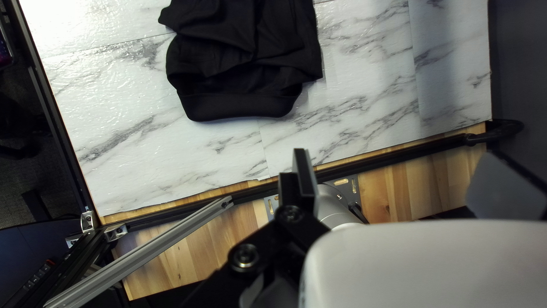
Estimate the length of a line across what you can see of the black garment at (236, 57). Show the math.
Physical size ≈ 25.1 cm
Edge pixels: (166, 61), (320, 53)
Apparent size = √((320 - 166)² + (61 - 53)²) = 154 px
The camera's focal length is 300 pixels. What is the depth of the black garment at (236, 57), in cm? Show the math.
Depth = focal length · physical size / apparent size = 300 · 25.1 / 154 = 48.9 cm
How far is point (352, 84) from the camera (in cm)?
54.5
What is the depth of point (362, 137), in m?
0.57
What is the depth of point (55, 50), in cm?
46.1
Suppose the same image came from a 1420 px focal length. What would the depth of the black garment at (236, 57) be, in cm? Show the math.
Depth = focal length · physical size / apparent size = 1420 · 25.1 / 154 = 231.4 cm
